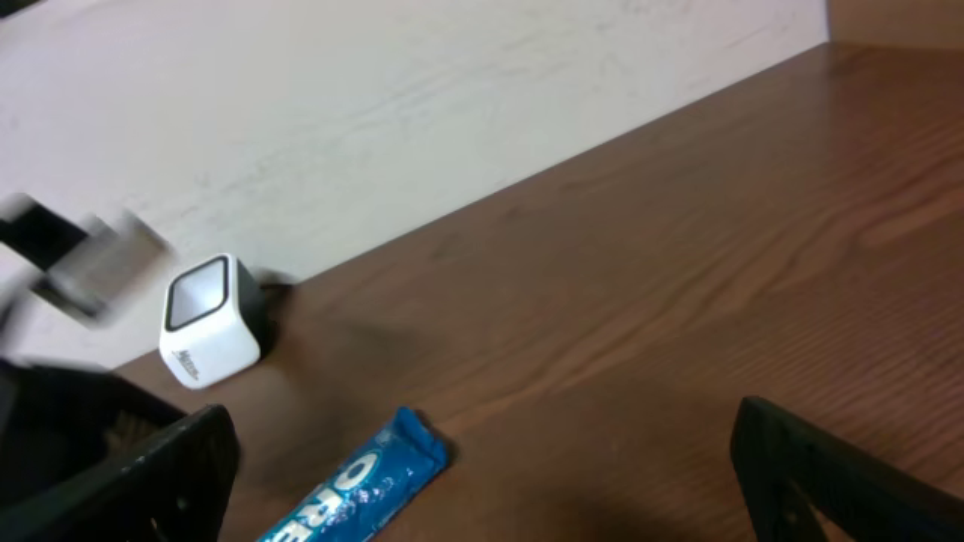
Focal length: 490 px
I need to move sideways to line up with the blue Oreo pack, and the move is 73mm to the left.
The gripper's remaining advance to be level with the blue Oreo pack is 122mm.
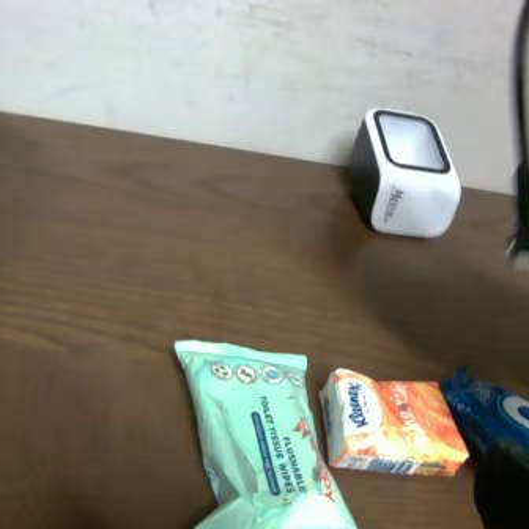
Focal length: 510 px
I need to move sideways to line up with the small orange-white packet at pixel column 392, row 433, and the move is 89mm to the right.
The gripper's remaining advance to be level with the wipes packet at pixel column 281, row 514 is 90mm.
